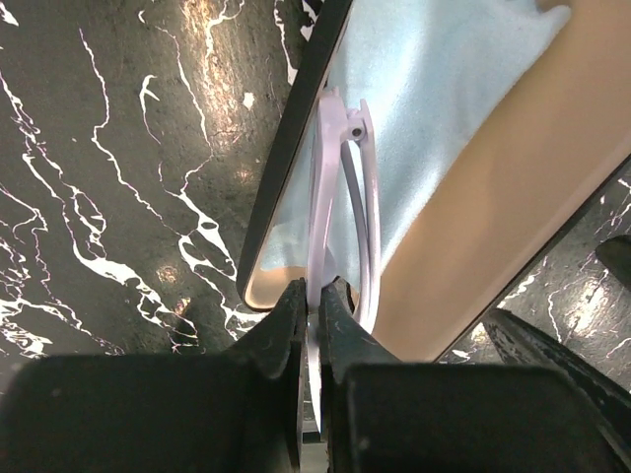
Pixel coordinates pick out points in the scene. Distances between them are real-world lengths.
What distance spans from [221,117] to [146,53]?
0.111 ft

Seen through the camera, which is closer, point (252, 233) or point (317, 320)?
point (317, 320)

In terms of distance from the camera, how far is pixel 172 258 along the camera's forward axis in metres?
0.200

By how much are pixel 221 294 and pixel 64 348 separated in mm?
120

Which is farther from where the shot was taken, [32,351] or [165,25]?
[32,351]

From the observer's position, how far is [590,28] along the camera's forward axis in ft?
0.390

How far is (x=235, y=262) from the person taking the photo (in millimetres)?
203

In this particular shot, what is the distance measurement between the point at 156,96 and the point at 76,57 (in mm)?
29

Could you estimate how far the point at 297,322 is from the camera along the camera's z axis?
0.328ft

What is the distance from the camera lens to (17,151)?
0.161m

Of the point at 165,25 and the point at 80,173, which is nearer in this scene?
the point at 165,25

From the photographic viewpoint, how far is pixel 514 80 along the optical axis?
13.0cm

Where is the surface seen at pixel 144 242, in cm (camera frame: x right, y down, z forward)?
(-8.7, 0.1, 19.3)

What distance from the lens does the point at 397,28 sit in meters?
0.127

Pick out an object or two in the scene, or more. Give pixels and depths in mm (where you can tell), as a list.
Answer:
- cloth (443, 109): 138 mm
- case (493, 227)
- sunglasses (329, 197)

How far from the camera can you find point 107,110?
0.495 ft

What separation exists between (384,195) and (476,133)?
4.2cm

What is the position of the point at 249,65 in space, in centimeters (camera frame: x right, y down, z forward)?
(-2.5, -6.5, 14.2)
